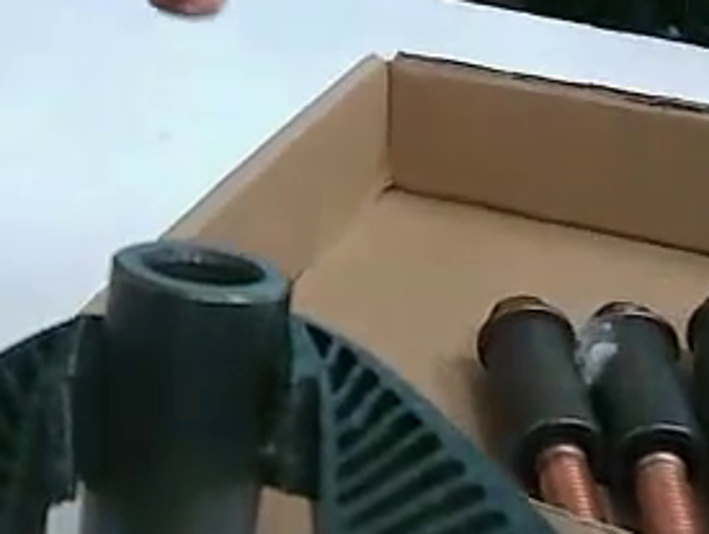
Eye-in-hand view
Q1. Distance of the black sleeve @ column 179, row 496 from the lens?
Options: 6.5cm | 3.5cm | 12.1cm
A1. 12.1cm

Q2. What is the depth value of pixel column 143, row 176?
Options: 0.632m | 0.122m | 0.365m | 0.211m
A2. 0.365m

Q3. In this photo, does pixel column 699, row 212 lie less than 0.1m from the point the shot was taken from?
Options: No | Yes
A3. No

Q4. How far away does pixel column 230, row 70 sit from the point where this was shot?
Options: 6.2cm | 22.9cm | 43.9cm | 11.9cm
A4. 43.9cm

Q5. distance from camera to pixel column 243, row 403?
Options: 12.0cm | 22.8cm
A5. 12.0cm

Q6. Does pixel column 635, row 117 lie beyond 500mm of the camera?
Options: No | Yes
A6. No

